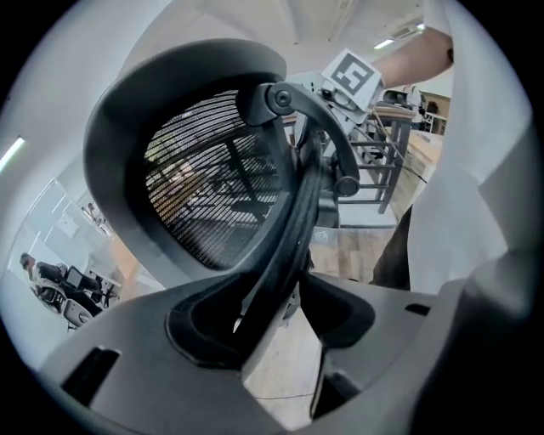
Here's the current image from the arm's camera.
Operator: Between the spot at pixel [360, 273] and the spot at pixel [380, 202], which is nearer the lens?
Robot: the spot at pixel [360, 273]
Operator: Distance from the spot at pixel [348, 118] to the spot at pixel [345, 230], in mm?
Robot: 1174 mm
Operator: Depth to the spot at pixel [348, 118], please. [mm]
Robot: 182 mm
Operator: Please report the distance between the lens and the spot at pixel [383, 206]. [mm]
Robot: 970 mm
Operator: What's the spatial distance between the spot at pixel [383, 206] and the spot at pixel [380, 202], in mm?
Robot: 105 mm
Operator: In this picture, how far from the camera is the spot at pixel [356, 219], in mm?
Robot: 1133 mm
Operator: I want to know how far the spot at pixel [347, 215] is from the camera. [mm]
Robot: 1177 mm
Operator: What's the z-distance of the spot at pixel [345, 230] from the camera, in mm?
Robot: 1137 mm
